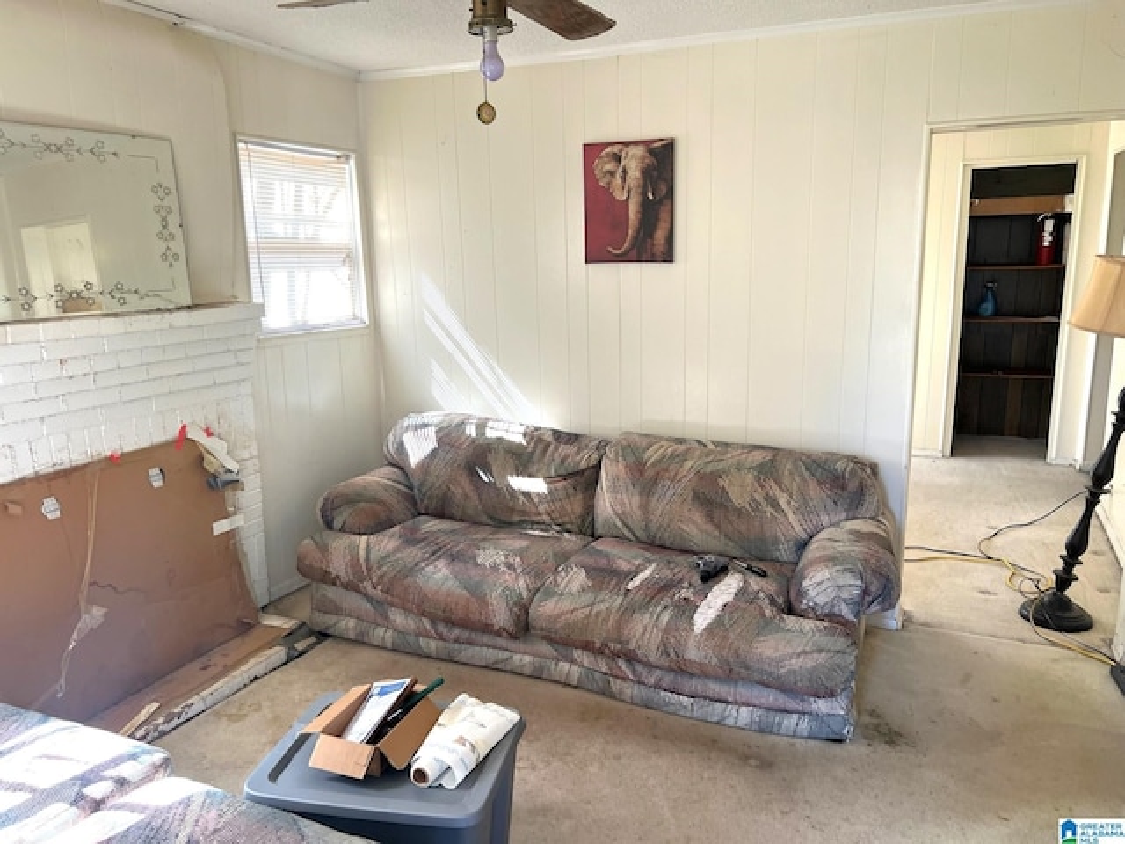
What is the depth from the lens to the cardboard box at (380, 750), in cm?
177.2
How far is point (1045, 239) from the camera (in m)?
5.92
